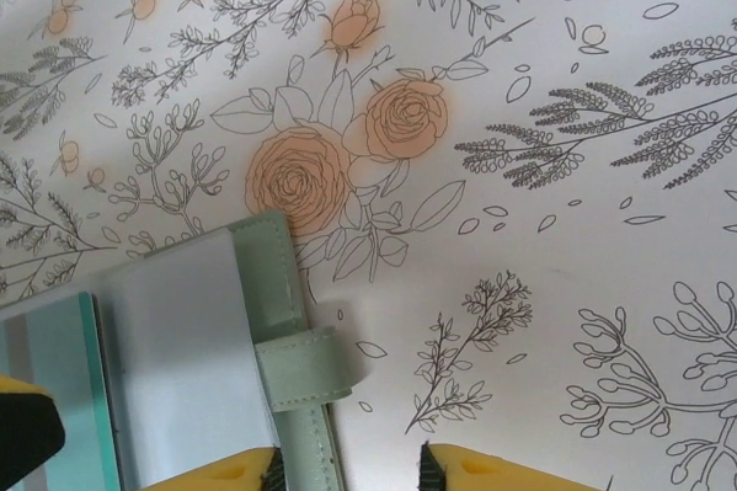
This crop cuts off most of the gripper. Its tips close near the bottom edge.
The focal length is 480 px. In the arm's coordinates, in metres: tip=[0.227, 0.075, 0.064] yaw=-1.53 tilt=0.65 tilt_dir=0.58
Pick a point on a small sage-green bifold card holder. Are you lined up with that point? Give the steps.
Small sage-green bifold card holder: at (182, 361)
Where the gripper would land if lowered vertically: (416, 421)
Gap right in the picture ≈ -0.079 m
Gap up in the picture ≈ 0.019 m
Picture right, in the arm's axes = (cos(yaw), sin(yaw)) = (cos(-1.53), sin(-1.53)) = (0.041, -0.999)
Picture up, in the arm's axes = (-sin(yaw), cos(yaw)) = (0.999, 0.041)
Move = gap right × picture right + gap up × picture up = -0.079 × (0.041, -0.999) + 0.019 × (0.999, 0.041) = (0.016, 0.080) m
Target = tip + move = (0.227, 0.075) + (0.016, 0.080) = (0.243, 0.155) m
Distance to move = √(0.016² + 0.080²) = 0.082 m
Lined up (within 0.02 m)? 0.082 ≥ 0.02, so no
